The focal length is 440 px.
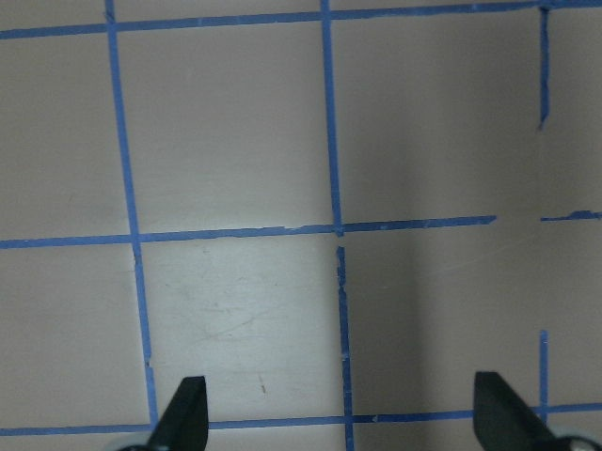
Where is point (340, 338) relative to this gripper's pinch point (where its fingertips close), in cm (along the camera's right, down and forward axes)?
(3.2, 7.8, 36.9)

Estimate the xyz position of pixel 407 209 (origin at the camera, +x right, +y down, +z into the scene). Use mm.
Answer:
(122, -21, 510)

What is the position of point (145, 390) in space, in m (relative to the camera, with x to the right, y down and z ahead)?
(-0.195, 0.202, 0.538)

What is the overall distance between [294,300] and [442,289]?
0.177 metres

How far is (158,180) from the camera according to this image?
1.665ft

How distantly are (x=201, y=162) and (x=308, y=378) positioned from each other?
29.1 centimetres

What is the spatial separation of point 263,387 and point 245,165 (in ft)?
0.890

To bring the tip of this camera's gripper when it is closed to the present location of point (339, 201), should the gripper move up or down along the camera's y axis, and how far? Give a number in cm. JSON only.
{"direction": "up", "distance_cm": 8.8}

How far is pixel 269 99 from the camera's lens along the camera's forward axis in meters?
0.496

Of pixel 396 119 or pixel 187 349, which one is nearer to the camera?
pixel 396 119

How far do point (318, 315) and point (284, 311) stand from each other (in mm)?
41

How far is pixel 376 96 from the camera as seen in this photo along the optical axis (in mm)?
495

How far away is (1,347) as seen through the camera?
53.2cm

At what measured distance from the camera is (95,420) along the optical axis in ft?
1.782

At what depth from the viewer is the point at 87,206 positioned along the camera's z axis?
51.1 cm

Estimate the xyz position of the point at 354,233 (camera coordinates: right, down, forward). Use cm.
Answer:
(6.0, 0.7, 51.4)

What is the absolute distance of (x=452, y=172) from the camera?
50.5 centimetres

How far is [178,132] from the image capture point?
19.71 inches

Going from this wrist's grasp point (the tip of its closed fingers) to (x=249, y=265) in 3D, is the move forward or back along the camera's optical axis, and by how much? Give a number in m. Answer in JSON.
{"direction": "forward", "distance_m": 0.359}

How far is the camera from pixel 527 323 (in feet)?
1.724

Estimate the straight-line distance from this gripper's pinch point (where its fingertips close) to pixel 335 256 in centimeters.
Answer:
35.9

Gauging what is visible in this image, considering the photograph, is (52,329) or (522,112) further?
(52,329)

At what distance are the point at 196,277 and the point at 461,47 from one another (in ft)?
1.324

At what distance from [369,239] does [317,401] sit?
0.695ft
